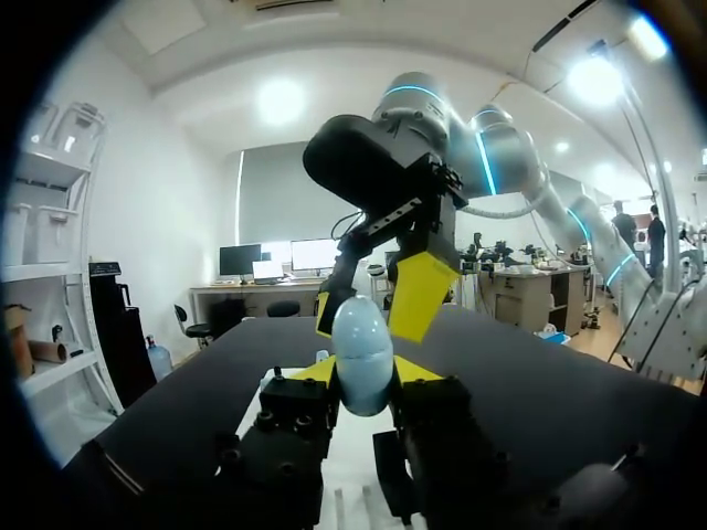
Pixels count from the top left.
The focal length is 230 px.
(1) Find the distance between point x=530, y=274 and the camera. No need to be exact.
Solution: 1.4 m.
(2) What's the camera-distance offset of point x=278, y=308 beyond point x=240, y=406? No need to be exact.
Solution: 1.6 m.
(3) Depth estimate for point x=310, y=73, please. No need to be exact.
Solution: 1.4 m.
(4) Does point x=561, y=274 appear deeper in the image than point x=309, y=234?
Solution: Nope.
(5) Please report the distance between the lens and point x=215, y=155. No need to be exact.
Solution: 2.3 m.
